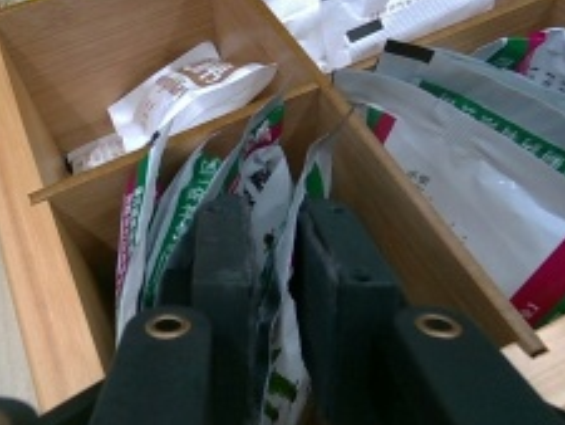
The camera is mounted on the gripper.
1. Range to pixel (x=16, y=290) in centimeters?
10.1
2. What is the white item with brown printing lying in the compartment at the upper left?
It is a small packet.
3. Quick one: depth of pixel (x=553, y=106) in centimeters?
11.7
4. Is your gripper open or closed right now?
Partly open, around a packet
5. Please verify whether the lens is less than 30 centimetres from the green-and-white foil sachet located at (x=262, y=172).
yep
6. dist pixel (x=96, y=11) to the green-and-white foil sachet located at (x=262, y=172) in centimeters?
8.1
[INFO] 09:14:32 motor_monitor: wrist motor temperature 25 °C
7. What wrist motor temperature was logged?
25 °C
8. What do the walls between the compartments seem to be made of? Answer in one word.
Wood
